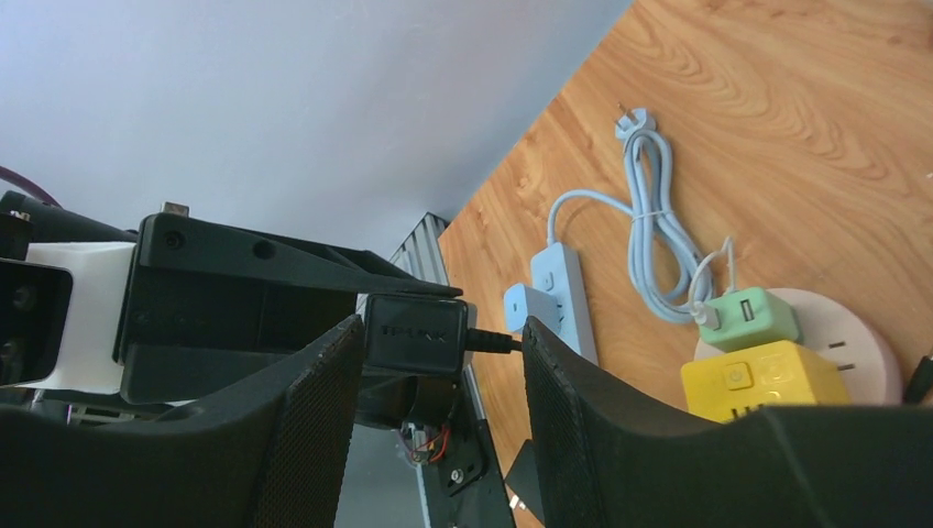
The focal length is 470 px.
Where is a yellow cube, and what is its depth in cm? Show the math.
Location: (776, 373)
Opposite edges: (686, 391), (838, 368)
Span in pixels = √((838 - 686)² + (391 - 368)²) = 154 px
True span ≈ 7.9 cm
Distance = focal length × true span / span in pixels = 470 × 7.9 / 154 = 24.1 cm
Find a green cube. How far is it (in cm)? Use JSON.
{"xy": [756, 316], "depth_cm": 25.5}
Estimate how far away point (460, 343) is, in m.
0.158
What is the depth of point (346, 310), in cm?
24.0
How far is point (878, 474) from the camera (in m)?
0.032
